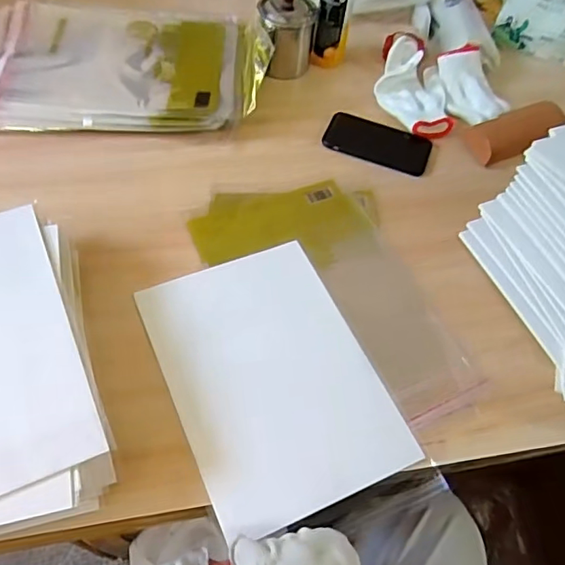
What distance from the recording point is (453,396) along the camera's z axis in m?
0.552

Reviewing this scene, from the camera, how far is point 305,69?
0.837 metres

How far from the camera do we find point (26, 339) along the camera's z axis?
478 mm

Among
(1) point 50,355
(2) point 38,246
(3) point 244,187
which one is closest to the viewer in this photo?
(1) point 50,355

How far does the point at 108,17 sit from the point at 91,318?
1.722 ft

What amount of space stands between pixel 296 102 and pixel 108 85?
26.9 cm

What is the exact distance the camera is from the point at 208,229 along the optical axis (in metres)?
0.652

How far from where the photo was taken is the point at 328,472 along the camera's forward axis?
1.653ft

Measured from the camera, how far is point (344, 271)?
0.633 metres

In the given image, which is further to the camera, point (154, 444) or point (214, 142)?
point (214, 142)

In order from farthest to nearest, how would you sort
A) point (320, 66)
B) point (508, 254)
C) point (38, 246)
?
point (320, 66) → point (508, 254) → point (38, 246)

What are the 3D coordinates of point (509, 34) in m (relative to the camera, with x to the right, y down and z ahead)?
(0.377, -0.412, 0.886)

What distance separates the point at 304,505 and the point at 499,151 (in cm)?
53.4

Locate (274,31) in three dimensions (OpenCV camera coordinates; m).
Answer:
(-0.013, -0.365, 0.773)

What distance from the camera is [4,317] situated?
1.595 ft

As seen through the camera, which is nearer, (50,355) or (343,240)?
(50,355)

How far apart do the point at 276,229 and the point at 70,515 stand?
1.289 ft

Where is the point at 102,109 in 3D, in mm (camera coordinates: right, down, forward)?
(-247, -237, 720)

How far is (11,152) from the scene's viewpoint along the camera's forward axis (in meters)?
0.702

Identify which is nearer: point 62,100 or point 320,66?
point 62,100

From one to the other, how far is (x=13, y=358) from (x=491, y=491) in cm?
116.7

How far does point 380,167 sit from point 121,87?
38.2 cm

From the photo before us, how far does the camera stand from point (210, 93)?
2.414 ft
